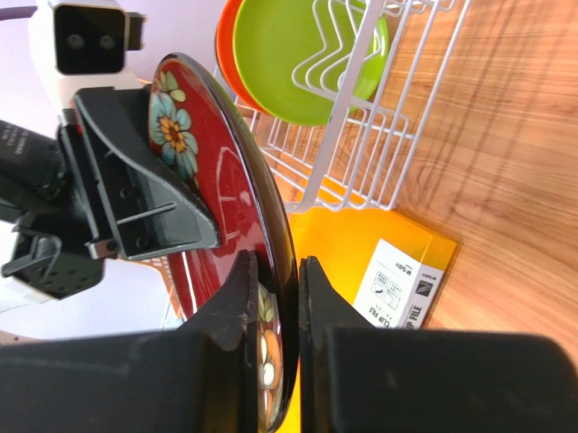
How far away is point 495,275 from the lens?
0.262 meters

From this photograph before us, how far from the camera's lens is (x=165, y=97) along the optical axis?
180 millimetres

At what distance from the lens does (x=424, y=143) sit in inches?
13.10

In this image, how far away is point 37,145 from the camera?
271 millimetres

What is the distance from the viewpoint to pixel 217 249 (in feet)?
0.597

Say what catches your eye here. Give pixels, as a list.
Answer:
- rack (360, 136)

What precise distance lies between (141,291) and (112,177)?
737 mm

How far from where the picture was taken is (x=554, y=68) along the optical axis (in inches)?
9.79

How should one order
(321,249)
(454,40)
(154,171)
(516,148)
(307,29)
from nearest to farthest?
(154,171) < (516,148) < (454,40) < (307,29) < (321,249)

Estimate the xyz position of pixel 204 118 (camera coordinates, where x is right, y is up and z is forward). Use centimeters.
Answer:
(-3.3, 3.9, 15.3)

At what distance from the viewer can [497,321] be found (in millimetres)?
256

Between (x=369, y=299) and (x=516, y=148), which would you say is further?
(x=369, y=299)

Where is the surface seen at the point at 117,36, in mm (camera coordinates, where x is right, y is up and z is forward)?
(-105, 111, 236)

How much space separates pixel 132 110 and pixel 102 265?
16.5 centimetres

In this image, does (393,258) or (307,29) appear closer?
(393,258)

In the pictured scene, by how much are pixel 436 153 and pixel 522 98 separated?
0.074 meters

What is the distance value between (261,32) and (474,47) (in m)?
0.187

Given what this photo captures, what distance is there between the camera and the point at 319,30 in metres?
0.364
